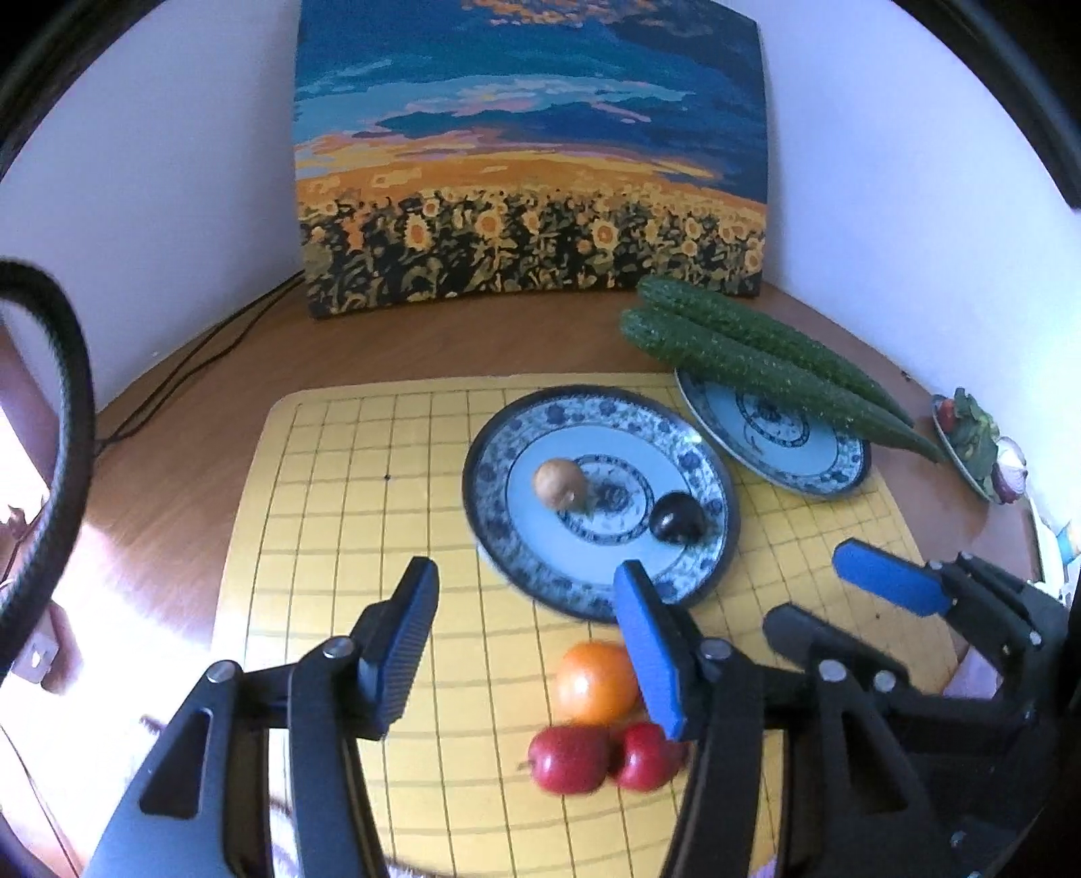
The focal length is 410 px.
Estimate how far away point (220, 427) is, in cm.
24.3
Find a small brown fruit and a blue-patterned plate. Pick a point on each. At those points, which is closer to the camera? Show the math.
Small brown fruit: at (559, 482), depth: about 19.3 cm
Blue-patterned plate: at (704, 467), depth: about 22.8 cm
Comparison: 19.3 < 22.8
Answer: small brown fruit
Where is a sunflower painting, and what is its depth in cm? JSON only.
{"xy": [527, 161], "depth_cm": 29.2}
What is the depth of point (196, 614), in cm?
15.9
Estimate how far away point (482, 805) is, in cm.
12.3
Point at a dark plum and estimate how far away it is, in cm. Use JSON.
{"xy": [677, 517], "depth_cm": 18.7}
